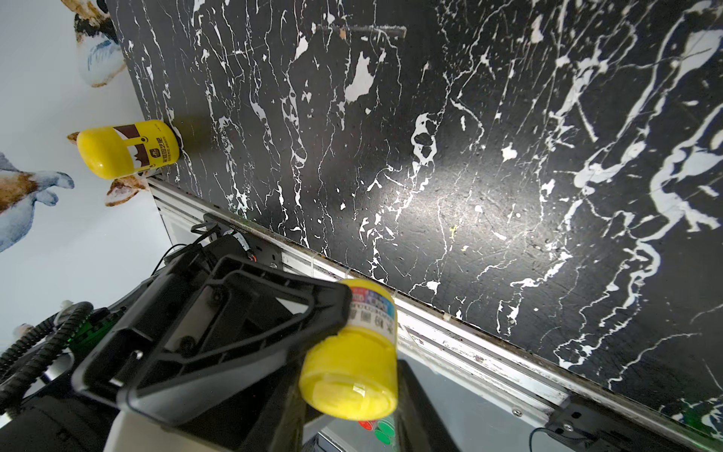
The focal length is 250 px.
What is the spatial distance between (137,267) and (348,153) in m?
0.644

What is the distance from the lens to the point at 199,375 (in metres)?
0.081

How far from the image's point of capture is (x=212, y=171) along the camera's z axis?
1.424 feet

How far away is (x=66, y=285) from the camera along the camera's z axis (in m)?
0.522

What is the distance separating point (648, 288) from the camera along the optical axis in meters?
0.196

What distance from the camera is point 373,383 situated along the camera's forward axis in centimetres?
7.3

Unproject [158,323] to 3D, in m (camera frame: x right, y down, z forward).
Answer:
(-0.081, 0.037, 0.106)

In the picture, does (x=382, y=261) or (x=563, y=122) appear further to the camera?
(x=382, y=261)

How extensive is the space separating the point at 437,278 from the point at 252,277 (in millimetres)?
231

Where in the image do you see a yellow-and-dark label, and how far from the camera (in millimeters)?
(127, 149), 392 millimeters

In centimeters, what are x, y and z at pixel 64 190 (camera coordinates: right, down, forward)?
(-54.3, -7.0, 47.8)

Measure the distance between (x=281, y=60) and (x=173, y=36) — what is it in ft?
0.639

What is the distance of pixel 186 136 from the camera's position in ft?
1.407

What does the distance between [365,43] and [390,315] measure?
0.229m

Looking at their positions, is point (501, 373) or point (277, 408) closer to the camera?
point (277, 408)

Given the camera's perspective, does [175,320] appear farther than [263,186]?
No

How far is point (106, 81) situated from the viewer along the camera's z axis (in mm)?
481

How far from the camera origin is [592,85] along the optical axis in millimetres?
166
